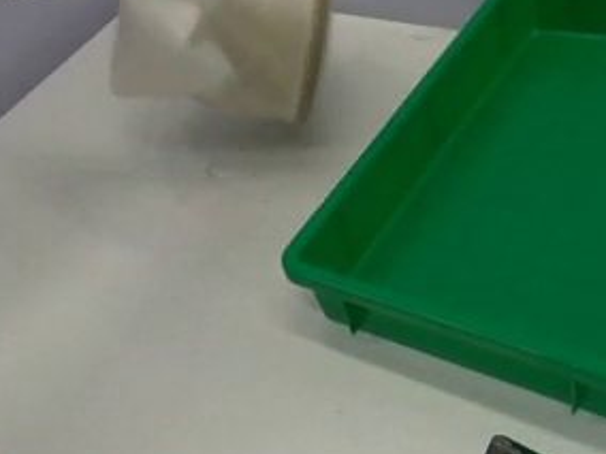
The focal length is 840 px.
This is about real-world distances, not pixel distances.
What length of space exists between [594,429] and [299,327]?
0.202 m

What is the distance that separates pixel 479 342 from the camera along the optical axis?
0.469 meters

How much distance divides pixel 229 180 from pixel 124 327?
0.163 m

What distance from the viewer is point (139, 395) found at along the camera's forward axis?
57.1cm

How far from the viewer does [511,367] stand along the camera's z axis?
491 millimetres

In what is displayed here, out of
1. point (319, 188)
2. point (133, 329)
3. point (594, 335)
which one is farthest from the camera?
point (319, 188)

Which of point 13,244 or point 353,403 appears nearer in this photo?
point 353,403

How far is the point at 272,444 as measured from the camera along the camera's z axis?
51.7cm

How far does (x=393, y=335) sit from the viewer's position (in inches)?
21.43

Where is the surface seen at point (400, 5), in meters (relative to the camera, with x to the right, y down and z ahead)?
(0.093, -0.215, 0.860)

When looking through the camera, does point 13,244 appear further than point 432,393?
Yes

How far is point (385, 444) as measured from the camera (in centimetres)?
49.9

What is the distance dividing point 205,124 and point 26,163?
0.613ft

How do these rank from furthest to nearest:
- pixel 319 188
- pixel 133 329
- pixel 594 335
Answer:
1. pixel 319 188
2. pixel 133 329
3. pixel 594 335

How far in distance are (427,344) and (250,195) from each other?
0.758ft

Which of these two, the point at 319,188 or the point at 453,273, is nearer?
the point at 453,273

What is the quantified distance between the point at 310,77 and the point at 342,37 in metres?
0.205

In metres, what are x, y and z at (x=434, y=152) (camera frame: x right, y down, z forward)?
(0.098, -0.055, 0.653)

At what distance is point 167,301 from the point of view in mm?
630

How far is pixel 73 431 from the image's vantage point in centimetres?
56.2

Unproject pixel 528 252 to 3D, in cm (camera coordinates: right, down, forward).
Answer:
(14.9, 1.8, 57.5)

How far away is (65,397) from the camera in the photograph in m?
0.587

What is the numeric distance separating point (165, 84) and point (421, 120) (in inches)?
7.48
